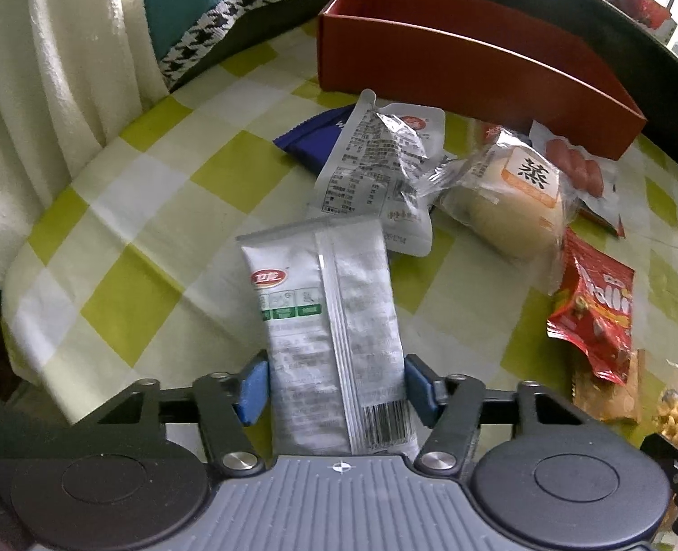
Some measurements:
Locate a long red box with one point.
(455,65)

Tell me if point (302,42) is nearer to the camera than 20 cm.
No.

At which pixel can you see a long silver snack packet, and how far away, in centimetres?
(324,304), 14 cm

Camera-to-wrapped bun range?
Around 16 cm.

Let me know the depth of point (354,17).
Around 18 cm.

